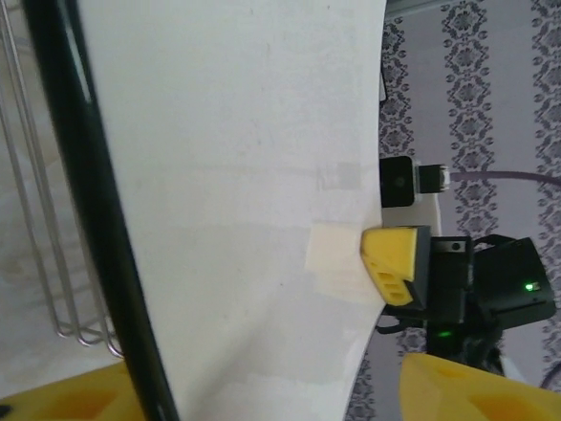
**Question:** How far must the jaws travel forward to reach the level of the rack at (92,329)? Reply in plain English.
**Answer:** 0.162m more.

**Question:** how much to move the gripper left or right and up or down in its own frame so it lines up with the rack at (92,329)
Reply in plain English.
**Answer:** The gripper should go 0.158m to the left and 0.127m down.

